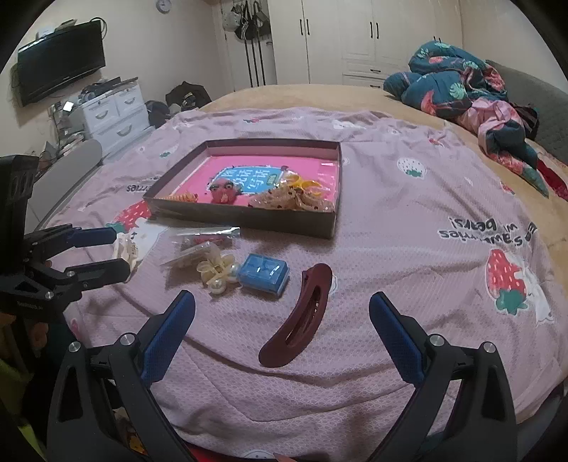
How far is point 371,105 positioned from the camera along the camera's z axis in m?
0.83

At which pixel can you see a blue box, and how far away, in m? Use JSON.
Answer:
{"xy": [263, 272], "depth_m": 0.206}

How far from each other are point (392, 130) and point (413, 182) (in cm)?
29.8

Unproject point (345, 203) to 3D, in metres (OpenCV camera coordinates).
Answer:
(0.092, -0.045, 0.305)

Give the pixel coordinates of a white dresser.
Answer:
(109,110)

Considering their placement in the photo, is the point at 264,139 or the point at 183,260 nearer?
the point at 183,260

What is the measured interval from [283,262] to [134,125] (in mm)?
1680

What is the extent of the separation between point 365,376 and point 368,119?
645mm

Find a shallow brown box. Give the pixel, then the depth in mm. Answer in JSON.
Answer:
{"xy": [248, 216], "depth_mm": 269}

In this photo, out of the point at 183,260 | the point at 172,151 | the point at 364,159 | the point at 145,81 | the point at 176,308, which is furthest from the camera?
the point at 145,81

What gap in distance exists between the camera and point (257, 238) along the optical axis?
27.2 centimetres

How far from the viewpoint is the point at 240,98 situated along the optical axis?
1065mm

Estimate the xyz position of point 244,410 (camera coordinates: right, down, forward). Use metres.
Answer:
(-0.030, 0.144, 0.133)

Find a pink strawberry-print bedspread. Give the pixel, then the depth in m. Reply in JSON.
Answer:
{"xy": [443, 220], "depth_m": 0.258}

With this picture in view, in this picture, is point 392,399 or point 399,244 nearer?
point 392,399

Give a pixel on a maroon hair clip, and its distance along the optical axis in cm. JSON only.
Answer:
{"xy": [302, 316], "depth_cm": 17.6}

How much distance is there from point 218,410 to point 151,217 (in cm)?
31.7

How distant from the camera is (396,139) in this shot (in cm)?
46.0

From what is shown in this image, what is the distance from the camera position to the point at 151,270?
0.24m

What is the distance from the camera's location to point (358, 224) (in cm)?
27.3

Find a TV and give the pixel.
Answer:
(60, 60)

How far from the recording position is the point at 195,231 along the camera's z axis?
0.869ft

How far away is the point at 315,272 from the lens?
7.93 inches
